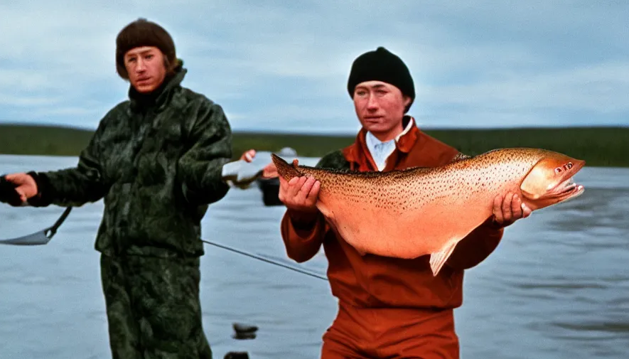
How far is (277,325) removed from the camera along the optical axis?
8531 millimetres

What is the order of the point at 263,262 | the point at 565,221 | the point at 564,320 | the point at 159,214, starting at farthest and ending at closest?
the point at 565,221, the point at 263,262, the point at 564,320, the point at 159,214

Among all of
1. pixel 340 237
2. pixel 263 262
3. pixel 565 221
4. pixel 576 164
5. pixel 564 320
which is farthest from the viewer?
pixel 565 221

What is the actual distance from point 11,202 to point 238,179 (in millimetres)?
1630

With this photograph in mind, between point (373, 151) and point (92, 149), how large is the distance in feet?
6.99

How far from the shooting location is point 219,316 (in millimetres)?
9008

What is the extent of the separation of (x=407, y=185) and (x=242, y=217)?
19.5 metres

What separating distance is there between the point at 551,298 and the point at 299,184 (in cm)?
820

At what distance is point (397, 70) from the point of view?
400 cm

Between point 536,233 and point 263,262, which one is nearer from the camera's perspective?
point 263,262

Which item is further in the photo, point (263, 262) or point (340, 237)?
point (263, 262)

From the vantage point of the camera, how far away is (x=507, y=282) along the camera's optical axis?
40.2ft

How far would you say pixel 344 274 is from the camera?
12.5 feet

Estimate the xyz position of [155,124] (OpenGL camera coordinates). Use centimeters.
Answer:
(-89, 30, -504)

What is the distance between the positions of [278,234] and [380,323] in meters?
14.2

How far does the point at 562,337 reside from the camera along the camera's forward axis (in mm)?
8661

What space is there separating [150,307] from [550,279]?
29.5ft

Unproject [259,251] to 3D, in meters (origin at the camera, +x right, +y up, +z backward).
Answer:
(-0.89, -1.16, -14.59)

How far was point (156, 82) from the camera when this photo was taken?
5.08m

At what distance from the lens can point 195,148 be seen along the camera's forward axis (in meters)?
4.88

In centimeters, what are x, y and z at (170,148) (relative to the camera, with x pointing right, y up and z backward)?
(-79, 17, -499)

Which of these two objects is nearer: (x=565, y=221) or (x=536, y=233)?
(x=536, y=233)

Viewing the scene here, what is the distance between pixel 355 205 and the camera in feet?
11.7
